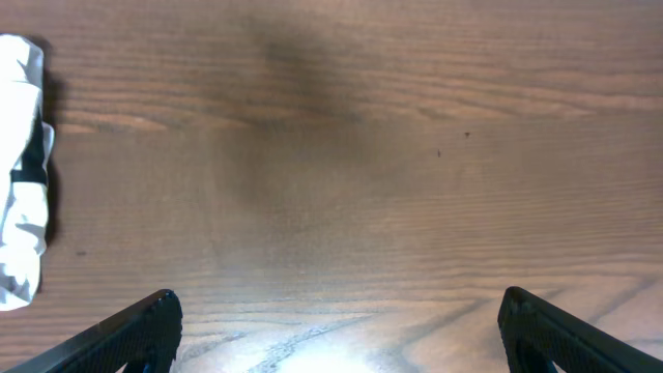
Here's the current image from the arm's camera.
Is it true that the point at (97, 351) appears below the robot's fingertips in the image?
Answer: Yes
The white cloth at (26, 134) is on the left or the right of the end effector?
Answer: Left
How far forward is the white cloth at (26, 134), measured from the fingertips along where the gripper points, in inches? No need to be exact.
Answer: 7 in
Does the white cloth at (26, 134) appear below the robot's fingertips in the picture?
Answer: No
